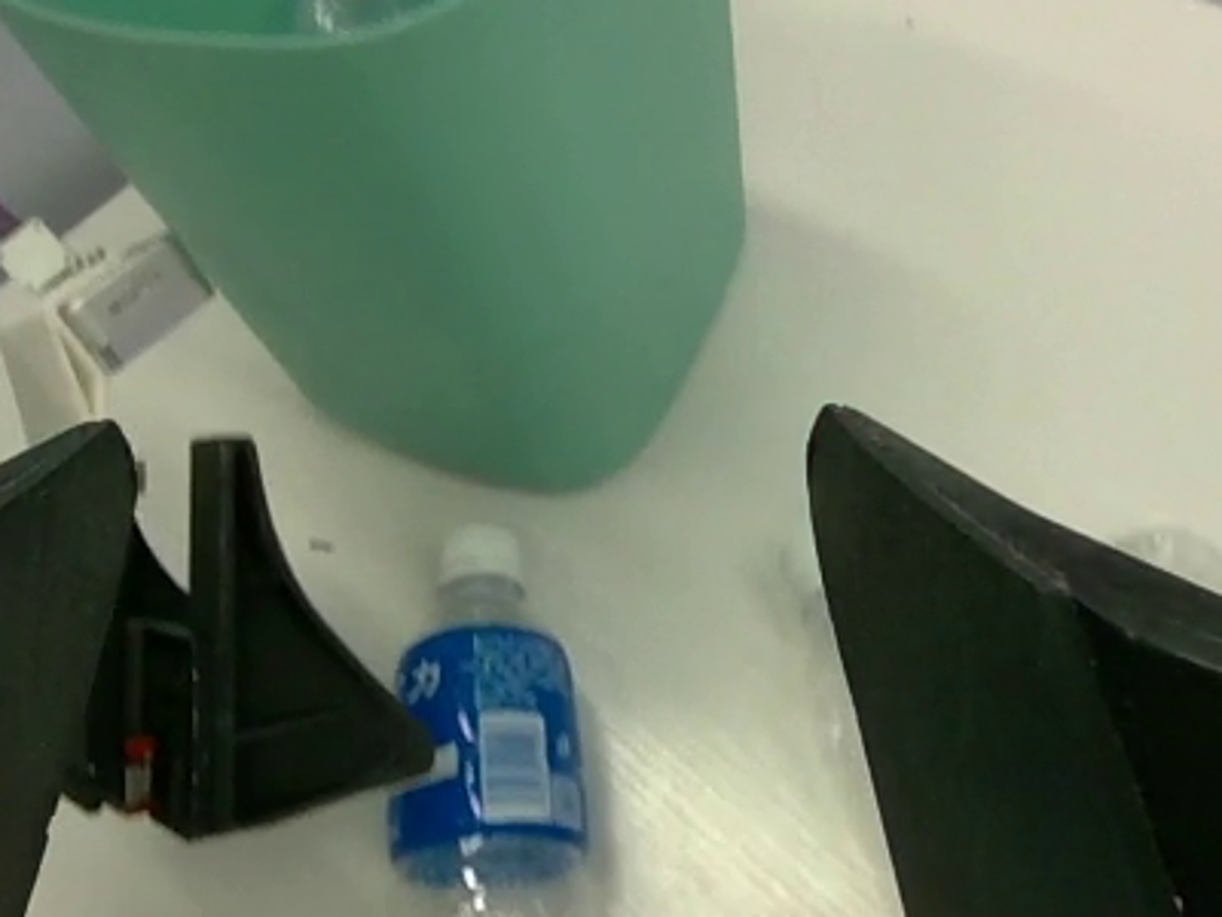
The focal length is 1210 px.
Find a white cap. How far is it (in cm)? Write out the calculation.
Position in the image: (481, 551)
Opposite edges: (441, 554), (520, 554)
Apparent size = 520 - 441 = 79 px
True size ≈ 2.9 cm
Depth = focal length · true size / apparent size = 1210 · 2.9 / 79 = 44.4 cm
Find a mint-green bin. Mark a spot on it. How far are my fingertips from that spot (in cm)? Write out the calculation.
Where the fingertips would meet: at (467, 443), depth ≈ 14.9 cm
Mint-green bin: at (465, 209), depth ≈ 34.6 cm
Ahead = object depth - fingertip depth = 34.6 - 14.9 = 19.7 cm
Right of the fingertips ≈ -0.7 cm
Down from the fingertips ≈ -4.1 cm
Total distance = √(ahead² + right² + down²) = √(19.7² + (-0.7)² + (-4.1)²) = 20.1 cm
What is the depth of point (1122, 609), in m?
0.08
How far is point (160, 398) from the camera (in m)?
0.58
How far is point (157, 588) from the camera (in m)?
0.32
